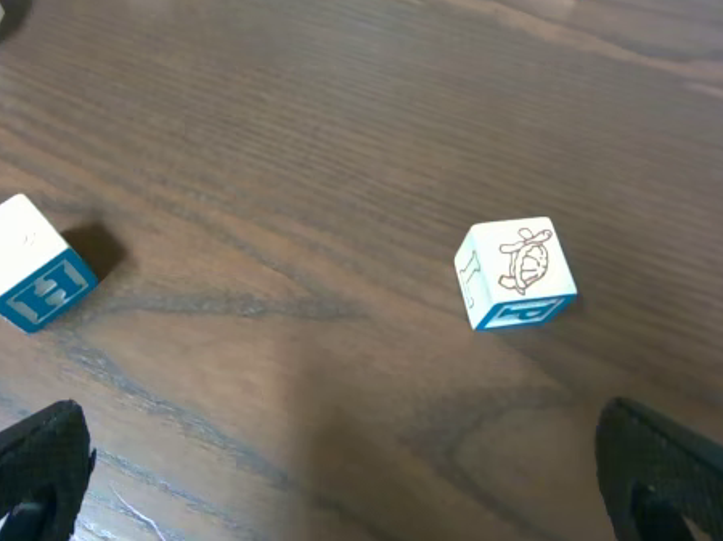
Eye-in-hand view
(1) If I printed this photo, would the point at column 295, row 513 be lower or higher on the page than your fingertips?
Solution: lower
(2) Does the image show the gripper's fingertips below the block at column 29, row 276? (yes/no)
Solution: yes
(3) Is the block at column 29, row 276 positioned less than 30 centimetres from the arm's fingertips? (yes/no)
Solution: yes
